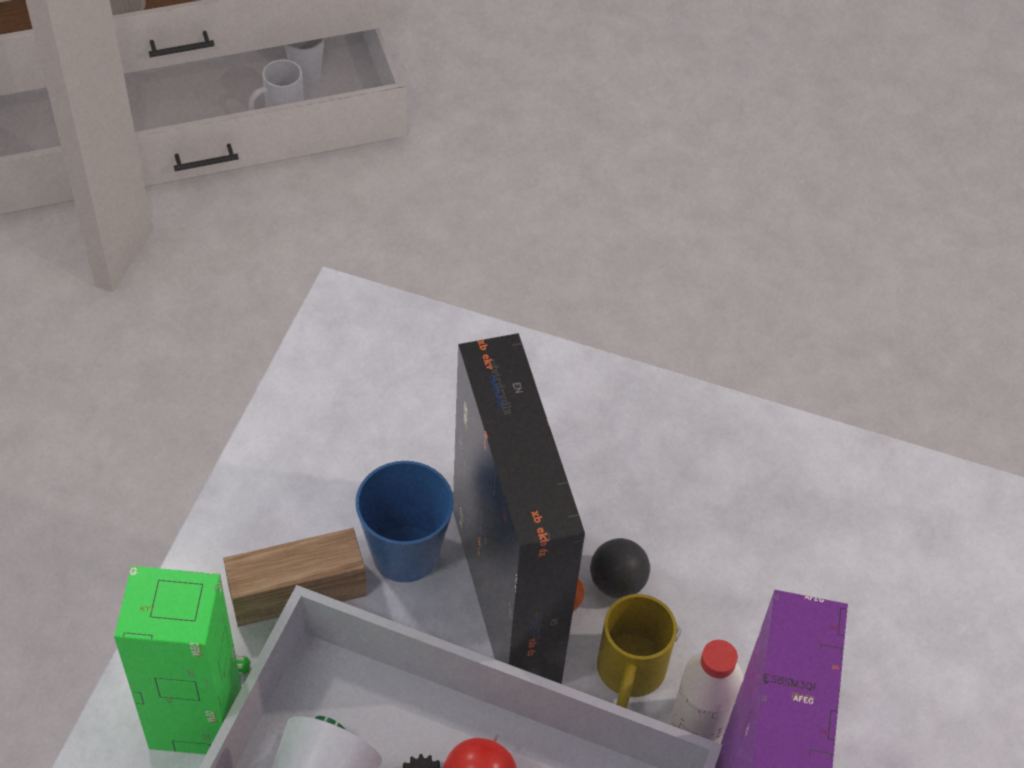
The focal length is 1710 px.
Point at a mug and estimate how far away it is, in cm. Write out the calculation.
Location: (636, 636)
Opposite edges: (620, 706), (648, 595)
Size in pixels = √((648 - 620)² + (706 - 595)²) = 114 px
Physical size ≈ 10.5 cm
Distance from the camera = focal length · physical size / size in pixels = 1710 · 10.5 / 114 = 157.5 cm
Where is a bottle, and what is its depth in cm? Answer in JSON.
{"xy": [708, 691], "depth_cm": 145.3}
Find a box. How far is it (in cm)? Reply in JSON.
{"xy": [178, 656], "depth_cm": 135.5}
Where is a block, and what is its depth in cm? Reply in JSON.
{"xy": [290, 567], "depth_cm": 156.1}
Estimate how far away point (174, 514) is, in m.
2.575
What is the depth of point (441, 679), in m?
1.546
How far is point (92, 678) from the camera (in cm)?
241.3
